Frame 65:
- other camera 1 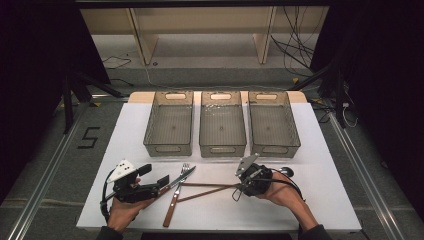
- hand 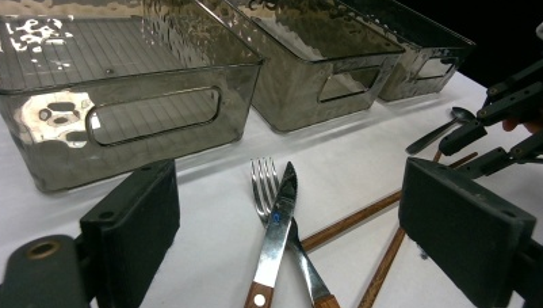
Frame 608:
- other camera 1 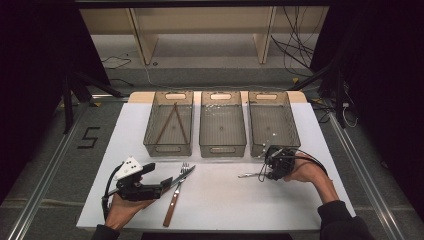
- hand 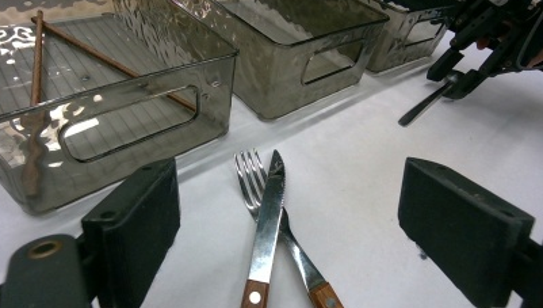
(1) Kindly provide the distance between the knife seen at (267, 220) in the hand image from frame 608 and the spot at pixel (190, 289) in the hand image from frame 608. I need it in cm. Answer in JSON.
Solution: {"value_cm": 6.2}
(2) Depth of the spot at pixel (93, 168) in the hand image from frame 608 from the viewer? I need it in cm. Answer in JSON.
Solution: {"value_cm": 17.9}
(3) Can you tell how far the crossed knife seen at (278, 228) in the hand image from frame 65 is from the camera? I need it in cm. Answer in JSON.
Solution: {"value_cm": 19.4}
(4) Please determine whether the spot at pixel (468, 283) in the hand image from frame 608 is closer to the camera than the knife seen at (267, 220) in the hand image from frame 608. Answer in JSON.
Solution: {"value": true}
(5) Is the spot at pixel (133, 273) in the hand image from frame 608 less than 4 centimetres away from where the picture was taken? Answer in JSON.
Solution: {"value": false}
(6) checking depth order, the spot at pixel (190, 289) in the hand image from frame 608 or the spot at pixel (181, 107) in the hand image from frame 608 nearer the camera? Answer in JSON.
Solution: {"value": "spot at pixel (190, 289) in the hand image from frame 608"}
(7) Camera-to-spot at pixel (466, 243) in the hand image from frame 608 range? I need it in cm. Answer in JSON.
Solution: {"value_cm": 7.3}
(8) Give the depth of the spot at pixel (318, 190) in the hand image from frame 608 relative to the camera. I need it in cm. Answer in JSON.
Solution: {"value_cm": 22.9}
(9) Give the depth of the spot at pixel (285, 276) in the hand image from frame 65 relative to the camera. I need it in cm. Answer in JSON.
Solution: {"value_cm": 18.0}
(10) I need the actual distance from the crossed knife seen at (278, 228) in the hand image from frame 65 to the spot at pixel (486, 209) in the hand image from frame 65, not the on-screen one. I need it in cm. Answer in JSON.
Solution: {"value_cm": 13.9}
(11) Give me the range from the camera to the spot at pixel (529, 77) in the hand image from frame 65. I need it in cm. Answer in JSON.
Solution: {"value_cm": 25.5}
